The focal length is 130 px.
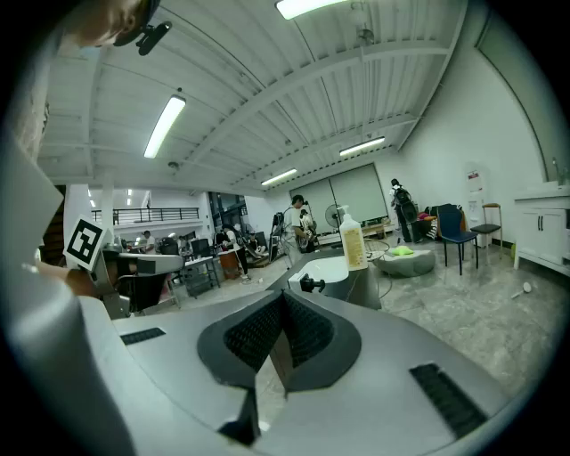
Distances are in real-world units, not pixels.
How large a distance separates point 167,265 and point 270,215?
534.1cm

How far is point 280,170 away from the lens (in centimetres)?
435.1

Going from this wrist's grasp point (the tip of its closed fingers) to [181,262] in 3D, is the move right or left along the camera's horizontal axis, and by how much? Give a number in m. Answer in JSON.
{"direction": "left", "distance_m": 0.159}

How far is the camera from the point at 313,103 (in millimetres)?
1831

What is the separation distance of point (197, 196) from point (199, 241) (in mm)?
2134

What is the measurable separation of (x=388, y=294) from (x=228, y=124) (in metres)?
3.385

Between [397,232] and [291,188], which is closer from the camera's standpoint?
[397,232]

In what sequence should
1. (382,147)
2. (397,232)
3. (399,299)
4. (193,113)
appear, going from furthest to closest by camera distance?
(382,147)
(397,232)
(193,113)
(399,299)

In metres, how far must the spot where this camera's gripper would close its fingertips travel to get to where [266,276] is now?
3.404

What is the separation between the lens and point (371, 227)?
3.925 m

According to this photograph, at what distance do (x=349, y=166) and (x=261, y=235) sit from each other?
4.341m

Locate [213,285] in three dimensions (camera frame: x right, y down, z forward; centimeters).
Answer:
(-197.1, 168.3, 328.8)

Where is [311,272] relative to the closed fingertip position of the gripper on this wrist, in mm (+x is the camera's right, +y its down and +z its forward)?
(176, 244, 701)

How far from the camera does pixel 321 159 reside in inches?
165.44

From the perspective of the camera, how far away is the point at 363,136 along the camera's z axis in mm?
3027

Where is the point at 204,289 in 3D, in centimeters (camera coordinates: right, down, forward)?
(-207.6, 166.8, 299.2)

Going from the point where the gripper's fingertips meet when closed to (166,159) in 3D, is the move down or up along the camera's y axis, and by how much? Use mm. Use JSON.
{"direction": "up", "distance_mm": 1446}

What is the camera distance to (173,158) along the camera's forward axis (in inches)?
87.56

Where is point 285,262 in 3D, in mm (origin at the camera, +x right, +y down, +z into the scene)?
(34, 1173, 4113)

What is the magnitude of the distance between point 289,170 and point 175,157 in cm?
292.6

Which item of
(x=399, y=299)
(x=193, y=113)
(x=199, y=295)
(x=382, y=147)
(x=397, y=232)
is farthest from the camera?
(x=382, y=147)

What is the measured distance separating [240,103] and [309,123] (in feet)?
4.714

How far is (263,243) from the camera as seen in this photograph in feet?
17.353

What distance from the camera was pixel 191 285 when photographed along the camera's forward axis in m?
2.684

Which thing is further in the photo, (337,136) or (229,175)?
(229,175)

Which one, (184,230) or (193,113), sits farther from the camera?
(184,230)

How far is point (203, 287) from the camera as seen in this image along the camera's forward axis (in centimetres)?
299.5
